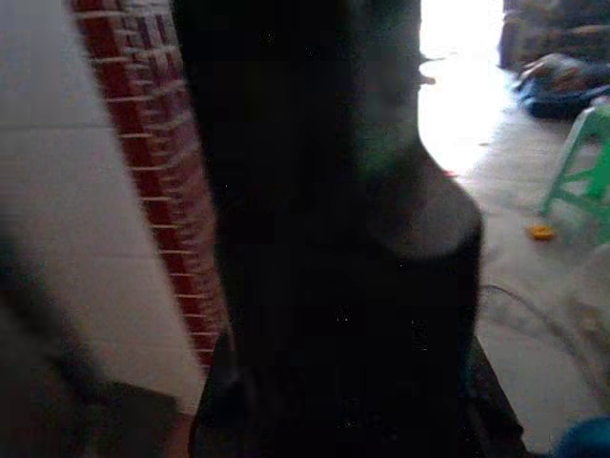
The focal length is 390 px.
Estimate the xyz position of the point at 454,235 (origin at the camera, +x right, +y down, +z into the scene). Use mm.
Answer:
(22, 1, 57)

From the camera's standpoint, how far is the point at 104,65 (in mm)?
460

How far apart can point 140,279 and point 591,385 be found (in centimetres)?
103.6

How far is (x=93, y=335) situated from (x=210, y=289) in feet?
1.136

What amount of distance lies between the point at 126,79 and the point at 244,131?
1.597 feet

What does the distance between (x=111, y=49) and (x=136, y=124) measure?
0.296 ft

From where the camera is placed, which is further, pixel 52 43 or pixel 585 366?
pixel 585 366

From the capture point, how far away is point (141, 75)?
0.466 meters

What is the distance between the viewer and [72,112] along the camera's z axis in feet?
1.663

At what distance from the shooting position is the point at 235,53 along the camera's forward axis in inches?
2.07

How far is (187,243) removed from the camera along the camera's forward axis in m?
0.612

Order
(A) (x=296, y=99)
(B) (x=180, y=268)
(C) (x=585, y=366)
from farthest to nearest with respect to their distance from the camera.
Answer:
(C) (x=585, y=366) → (B) (x=180, y=268) → (A) (x=296, y=99)

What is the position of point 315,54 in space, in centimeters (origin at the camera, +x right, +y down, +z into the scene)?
(0.1, -2.3, 5.2)

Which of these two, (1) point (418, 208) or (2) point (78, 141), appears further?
(2) point (78, 141)

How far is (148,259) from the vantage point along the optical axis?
25.65 inches

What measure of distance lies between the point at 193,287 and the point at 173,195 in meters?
0.185

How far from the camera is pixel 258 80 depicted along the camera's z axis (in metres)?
0.053

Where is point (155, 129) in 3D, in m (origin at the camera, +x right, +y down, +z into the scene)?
(-0.197, -0.129, 0.505)

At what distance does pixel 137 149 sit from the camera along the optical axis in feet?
1.709

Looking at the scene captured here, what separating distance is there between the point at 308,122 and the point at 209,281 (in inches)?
25.95

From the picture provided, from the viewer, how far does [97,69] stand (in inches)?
18.26

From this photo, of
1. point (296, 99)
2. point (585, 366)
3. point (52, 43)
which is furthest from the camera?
point (585, 366)

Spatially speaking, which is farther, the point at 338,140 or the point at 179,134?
the point at 179,134
